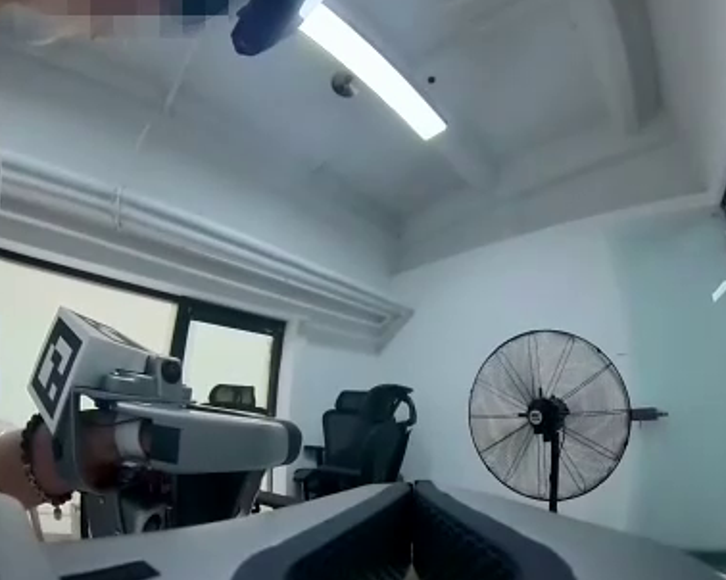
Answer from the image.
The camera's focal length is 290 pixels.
Question: Need depth of pixel (233,181) from the camera.
Answer: ~2.43 m.

Question: What's the depth to pixel (333,214)?
Answer: ~3.05 m.

Question: Which of the two, pixel (433,125) or pixel (436,429), is further from the camera?
Answer: Pixel (436,429).

Question: What is the distance between the camera and pixel (315,331)?
Answer: ~2.79 m.

Question: How far is pixel (321,373) from me, looking through this camera?
Answer: ~2.70 m.

Question: How far is pixel (521,194) from where the picture was taken?
Answer: ~2.42 m.

Question: Distance, pixel (436,429) to pixel (333,214)?
Answer: ~2.35 m.

